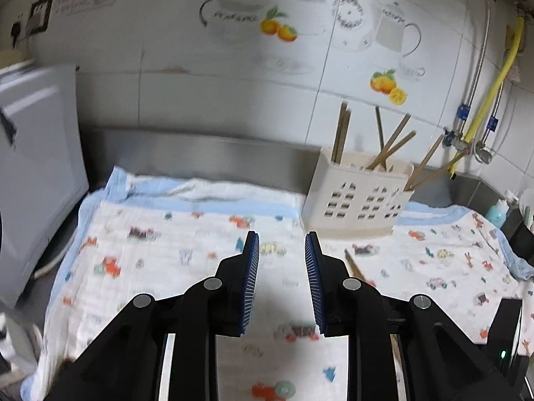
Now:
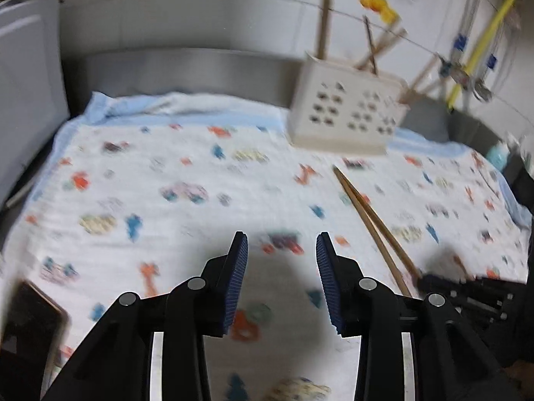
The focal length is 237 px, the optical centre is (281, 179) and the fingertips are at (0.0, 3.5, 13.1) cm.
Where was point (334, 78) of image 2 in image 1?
[347, 179]
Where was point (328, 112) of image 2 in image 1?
[341, 207]
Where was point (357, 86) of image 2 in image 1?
[367, 184]
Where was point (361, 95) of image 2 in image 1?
[371, 191]
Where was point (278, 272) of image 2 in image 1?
[299, 354]
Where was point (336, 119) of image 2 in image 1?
[348, 212]
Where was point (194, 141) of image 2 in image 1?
[216, 233]
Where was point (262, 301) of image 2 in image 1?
[288, 379]
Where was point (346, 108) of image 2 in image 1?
[357, 202]
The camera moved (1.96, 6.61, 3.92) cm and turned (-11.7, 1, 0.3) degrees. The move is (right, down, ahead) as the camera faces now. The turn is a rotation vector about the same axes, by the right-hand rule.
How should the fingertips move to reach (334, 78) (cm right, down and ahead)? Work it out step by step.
Match in image 1: (347, 179)
Lens distortion: too large to triangulate
Depth by eye ≈ 29.3 cm
Right of the camera ≈ 7.1 cm
Down from the camera ≈ -13.6 cm
Offset = (right, down, depth) - fingertips = (7.1, -13.6, 29.3) - (0.0, 3.5, 13.1) = (7.1, -17.1, 16.2) cm
Between the fingers? no
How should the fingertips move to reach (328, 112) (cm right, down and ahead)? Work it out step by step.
Match in image 1: (341, 207)
Lens distortion: too large to triangulate
Depth by eye ≈ 33.2 cm
Right of the camera ≈ 6.9 cm
Down from the camera ≈ -9.7 cm
Offset = (right, down, depth) - fingertips = (6.9, -9.7, 33.2) - (0.0, 3.5, 13.1) = (6.9, -13.2, 20.1) cm
Between the fingers? no
